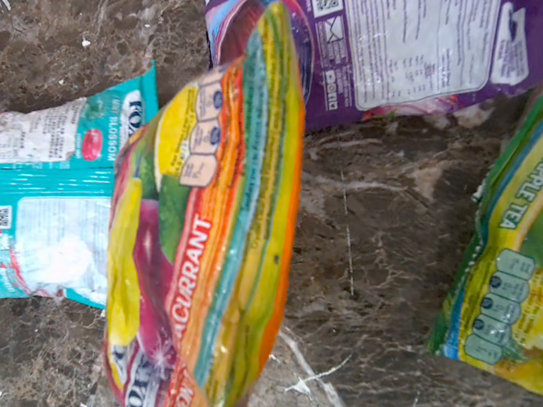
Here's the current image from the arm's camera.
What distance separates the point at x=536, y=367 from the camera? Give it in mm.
I'd estimate 152 mm.
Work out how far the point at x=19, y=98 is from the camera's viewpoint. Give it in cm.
Roughly 26.4 cm.
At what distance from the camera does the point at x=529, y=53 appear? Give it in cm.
It's roughly 15.7 cm from the lens.
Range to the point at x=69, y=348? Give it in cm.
21.1 cm, roughly.
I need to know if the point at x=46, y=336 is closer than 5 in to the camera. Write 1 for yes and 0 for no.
0
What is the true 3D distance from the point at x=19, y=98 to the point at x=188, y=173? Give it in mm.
247 mm
